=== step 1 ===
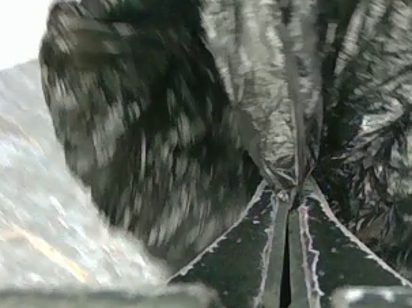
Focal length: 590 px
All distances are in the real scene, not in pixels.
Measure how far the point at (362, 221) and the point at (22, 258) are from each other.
Approx. 47.9 centimetres
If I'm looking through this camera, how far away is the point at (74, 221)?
Approx. 58.6 centimetres
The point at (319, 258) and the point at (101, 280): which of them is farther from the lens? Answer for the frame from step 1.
The point at (101, 280)
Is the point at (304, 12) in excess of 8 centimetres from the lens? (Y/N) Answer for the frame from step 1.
Y
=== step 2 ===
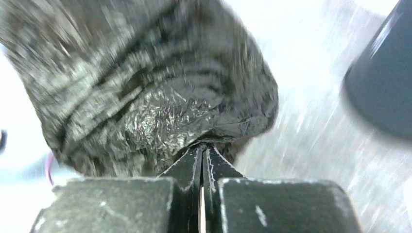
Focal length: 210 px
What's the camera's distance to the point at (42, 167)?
Approx. 54.8 centimetres
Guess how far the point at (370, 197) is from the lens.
Approx. 37.1 centimetres
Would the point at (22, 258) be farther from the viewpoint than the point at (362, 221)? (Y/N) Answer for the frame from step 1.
Y
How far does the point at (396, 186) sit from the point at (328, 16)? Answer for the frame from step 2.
Approx. 42.4 centimetres
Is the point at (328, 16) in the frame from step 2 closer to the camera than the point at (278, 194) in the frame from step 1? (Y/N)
N
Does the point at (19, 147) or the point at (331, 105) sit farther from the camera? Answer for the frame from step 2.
The point at (19, 147)
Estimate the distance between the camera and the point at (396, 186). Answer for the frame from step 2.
Approx. 36.9 centimetres
